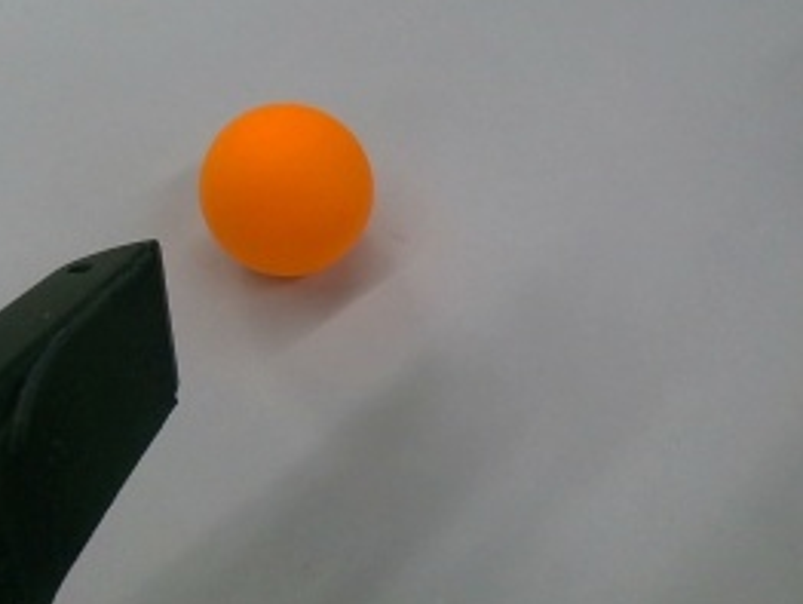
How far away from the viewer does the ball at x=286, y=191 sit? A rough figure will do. I'd say 14 cm.
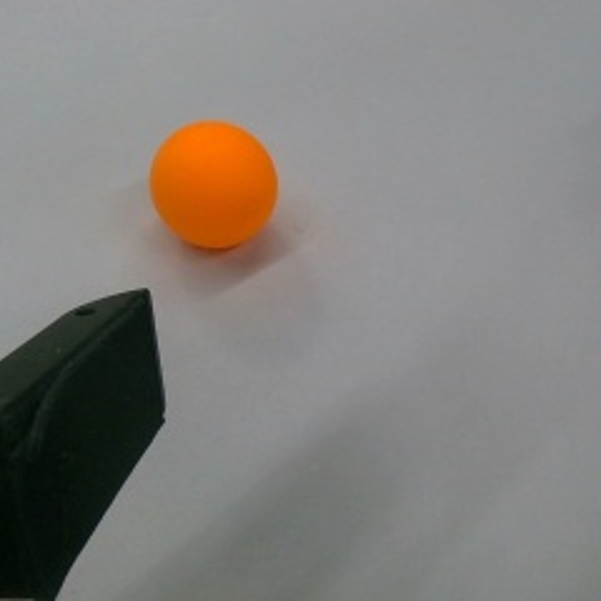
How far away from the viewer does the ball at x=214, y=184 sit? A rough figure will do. I'd say 16 cm.
